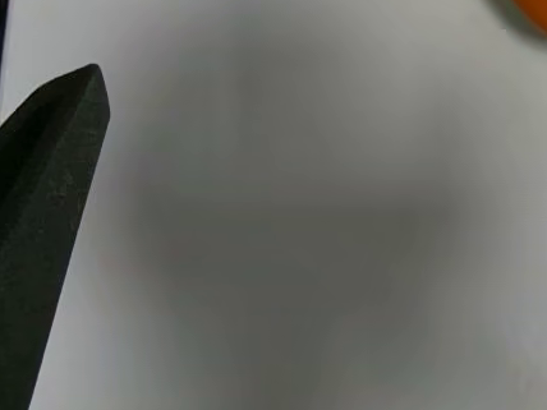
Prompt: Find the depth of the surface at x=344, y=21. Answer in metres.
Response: The depth is 0.291 metres.

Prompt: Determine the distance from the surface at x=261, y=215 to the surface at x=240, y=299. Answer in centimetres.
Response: It comes to 2.7 centimetres.

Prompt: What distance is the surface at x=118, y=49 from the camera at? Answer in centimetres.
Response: That's 26.3 centimetres.

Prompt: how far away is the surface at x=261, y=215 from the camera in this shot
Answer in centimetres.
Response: Its depth is about 27.1 centimetres.

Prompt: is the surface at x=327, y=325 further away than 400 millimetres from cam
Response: No.

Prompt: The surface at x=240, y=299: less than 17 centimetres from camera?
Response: No.

